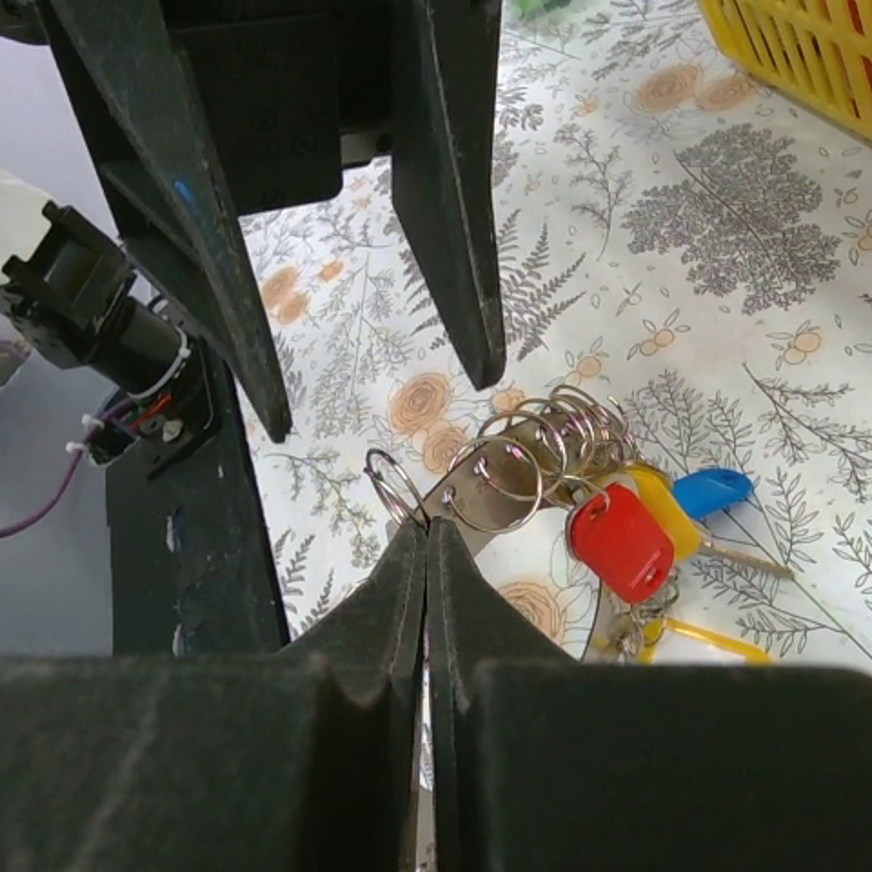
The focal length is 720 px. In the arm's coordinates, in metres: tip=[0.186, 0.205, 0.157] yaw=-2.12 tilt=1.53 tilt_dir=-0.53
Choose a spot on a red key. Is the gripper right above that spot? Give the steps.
Red key: at (622, 544)
Where the gripper would land: (648, 716)
Error right in the picture ≈ 0.028 m (measured parallel to the ground, though from here the point appears left of the landing spot)
Error up in the picture ≈ 0.012 m
Picture right, in the arm's axes = (cos(yaw), sin(yaw)) = (cos(-2.12), sin(-2.12)) = (-0.522, -0.853)
Picture up, in the arm's axes = (-sin(yaw), cos(yaw)) = (0.853, -0.522)
Move = error right × picture right + error up × picture up = 0.028 × (-0.522, -0.853) + 0.012 × (0.853, -0.522) = (-0.004, -0.030) m
New position = tip + move = (0.186, 0.205) + (-0.004, -0.030) = (0.182, 0.175) m
Length of the move = √((-0.004)² + (-0.030)²) = 0.030 m
Lined up (within 0.02 m)? 0.030 ≥ 0.02, so no
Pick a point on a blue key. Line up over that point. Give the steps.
Blue key: at (707, 491)
Where the gripper would land: (648, 716)
Error right in the picture ≈ 0.040 m
Error up in the picture ≈ 0.068 m
Picture right, in the arm's axes = (cos(yaw), sin(yaw)) = (cos(-2.12), sin(-2.12)) = (-0.522, -0.853)
Picture up, in the arm's axes = (-sin(yaw), cos(yaw)) = (0.853, -0.522)
Move = error right × picture right + error up × picture up = 0.040 × (-0.522, -0.853) + 0.068 × (0.853, -0.522) = (0.037, -0.070) m
New position = tip + move = (0.186, 0.205) + (0.037, -0.070) = (0.223, 0.135) m
Length of the move = √(0.037² + (-0.070)²) = 0.079 m
Lined up already (within 0.02 m)? 0.079 ≥ 0.02, so no
